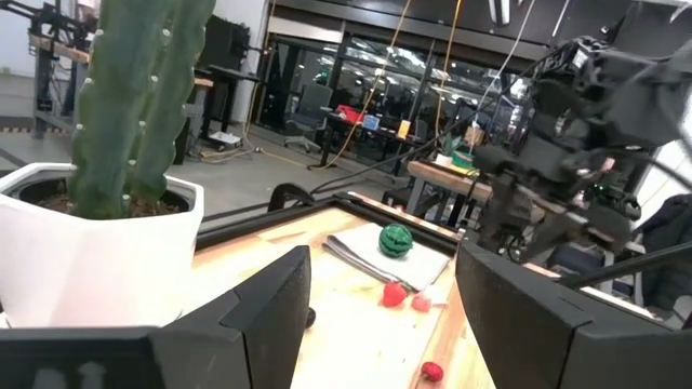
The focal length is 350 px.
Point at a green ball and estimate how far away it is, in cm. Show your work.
Position in the image: (395, 236)
Endpoints: (378, 240), (412, 240)
Size in the image = 412 - 378 = 34 px
True size ~ 6.0 cm
Distance = focal length * true size / size in the image = 350 * 6.0 / 34 = 61.8 cm
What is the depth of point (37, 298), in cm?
23.0
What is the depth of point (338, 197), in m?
0.863
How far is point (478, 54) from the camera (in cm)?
428.3
